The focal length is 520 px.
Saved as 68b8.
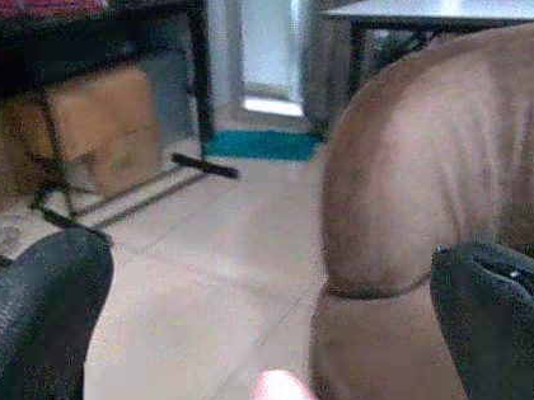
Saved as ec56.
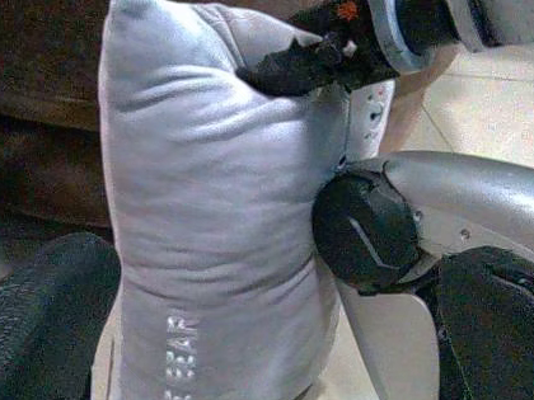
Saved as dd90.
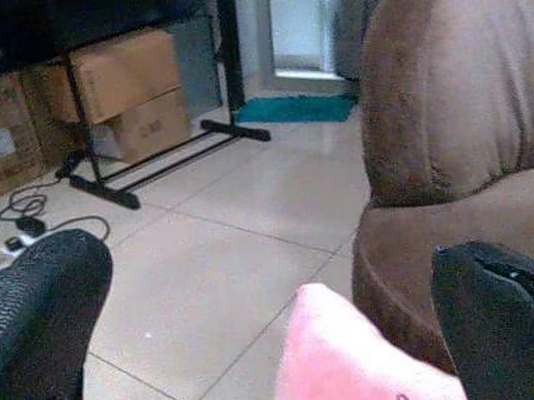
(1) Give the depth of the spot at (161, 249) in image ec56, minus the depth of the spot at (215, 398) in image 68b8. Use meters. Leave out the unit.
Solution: -0.728
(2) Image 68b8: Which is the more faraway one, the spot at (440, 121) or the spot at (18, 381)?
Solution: spot at (440, 121)
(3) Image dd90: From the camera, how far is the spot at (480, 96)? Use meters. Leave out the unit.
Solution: 0.723
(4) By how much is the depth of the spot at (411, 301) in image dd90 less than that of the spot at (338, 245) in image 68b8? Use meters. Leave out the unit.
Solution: 0.199
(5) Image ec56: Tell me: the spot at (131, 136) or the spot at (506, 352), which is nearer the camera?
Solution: spot at (506, 352)
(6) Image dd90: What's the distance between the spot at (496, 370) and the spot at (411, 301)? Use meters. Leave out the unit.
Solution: 0.526
